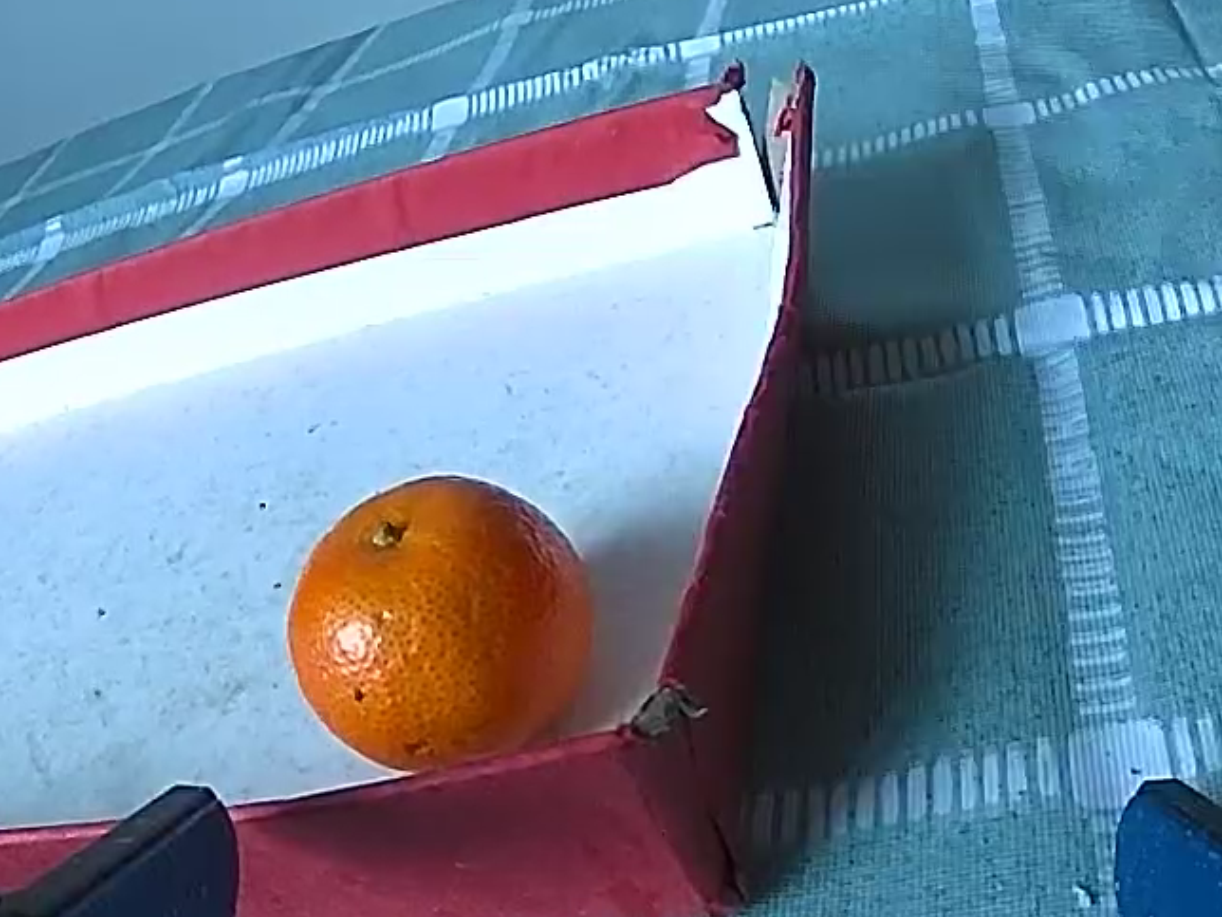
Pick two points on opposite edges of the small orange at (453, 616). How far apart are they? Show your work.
Physical size ≈ 4.3 cm
Endpoints: (293, 657), (588, 583)
Apparent size = √((588 − 293)² + (657 − 583)²) = 304 px
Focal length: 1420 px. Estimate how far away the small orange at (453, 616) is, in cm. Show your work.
Distance = focal length × physical size ÷ apparent size = 1420 × 4.3 ÷ 304 = 20.1 cm
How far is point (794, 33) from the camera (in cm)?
43.9
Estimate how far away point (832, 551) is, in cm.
22.3
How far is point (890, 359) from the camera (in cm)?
26.4
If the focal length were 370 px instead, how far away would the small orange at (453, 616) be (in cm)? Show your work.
Distance = focal length × physical size ÷ apparent size = 370 × 4.3 ÷ 304 = 5.2 cm
